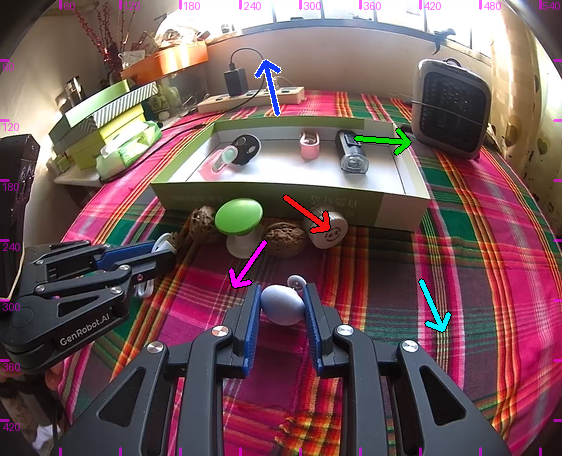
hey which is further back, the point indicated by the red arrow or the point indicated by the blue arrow the point indicated by the blue arrow
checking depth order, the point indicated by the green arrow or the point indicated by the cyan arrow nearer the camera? the point indicated by the cyan arrow
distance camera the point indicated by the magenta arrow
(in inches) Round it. ~6 in
